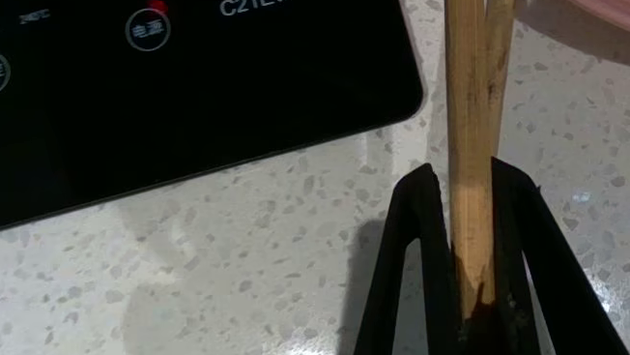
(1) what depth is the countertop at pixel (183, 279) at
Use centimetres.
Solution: Its depth is about 18.9 centimetres.
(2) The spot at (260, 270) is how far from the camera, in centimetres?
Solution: Roughly 18.5 centimetres.
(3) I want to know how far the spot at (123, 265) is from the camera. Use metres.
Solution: About 0.193 metres.
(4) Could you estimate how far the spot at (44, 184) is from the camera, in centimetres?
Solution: Depth: 19.3 centimetres.
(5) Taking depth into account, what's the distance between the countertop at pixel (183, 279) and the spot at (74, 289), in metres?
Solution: Estimated: 0.032 metres.
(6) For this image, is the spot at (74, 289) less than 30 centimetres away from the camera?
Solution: Yes.
